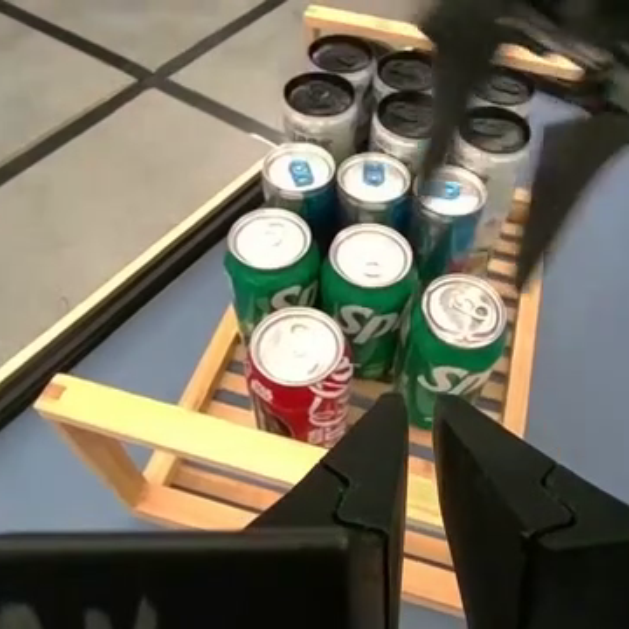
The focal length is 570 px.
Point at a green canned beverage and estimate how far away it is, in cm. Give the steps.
Position in the image: (269, 255)
Endpoints: (231, 278), (318, 259)
Apparent size = √((318 - 231)² + (278 - 259)²) = 89 px
Physical size ≈ 6.0 cm
Distance = focal length · physical size / apparent size = 570 · 6.0 / 89 = 38.4 cm
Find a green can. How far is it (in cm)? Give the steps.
Position in the image: (367, 289)
Endpoints: (322, 301), (409, 301)
Apparent size = 409 - 322 = 87 px
Physical size ≈ 5.9 cm
Distance = focal length · physical size / apparent size = 570 · 5.9 / 87 = 38.7 cm
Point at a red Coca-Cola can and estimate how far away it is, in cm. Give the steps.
Position in the image: (297, 364)
Endpoints: (247, 377), (352, 377)
Apparent size = 352 - 247 = 105 px
Physical size ≈ 6.2 cm
Distance = focal length · physical size / apparent size = 570 · 6.2 / 105 = 33.7 cm
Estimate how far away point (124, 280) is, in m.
0.49
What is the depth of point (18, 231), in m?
1.68
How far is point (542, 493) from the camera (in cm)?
6.6
